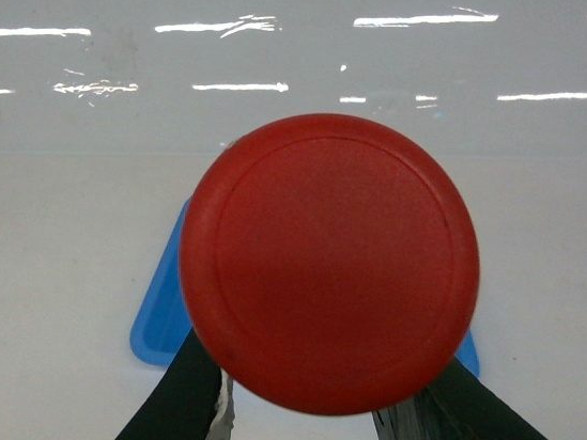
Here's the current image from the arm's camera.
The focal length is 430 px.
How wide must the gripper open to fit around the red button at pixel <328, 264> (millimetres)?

roughly 45 mm

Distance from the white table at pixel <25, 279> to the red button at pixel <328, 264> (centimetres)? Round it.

roughly 57 cm

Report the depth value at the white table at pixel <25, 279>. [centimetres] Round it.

roughly 54 cm

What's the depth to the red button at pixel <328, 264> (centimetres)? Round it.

roughly 6 cm

